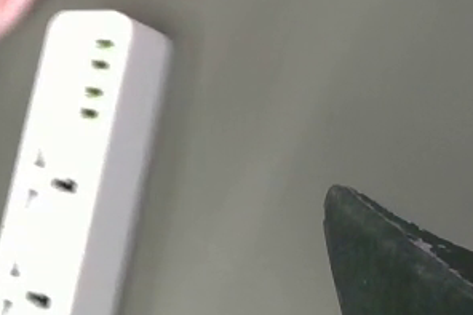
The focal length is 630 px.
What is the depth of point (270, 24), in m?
0.259
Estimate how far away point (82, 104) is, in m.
0.269
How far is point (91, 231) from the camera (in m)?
0.257
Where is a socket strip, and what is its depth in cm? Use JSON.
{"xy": [64, 245], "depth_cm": 25.9}
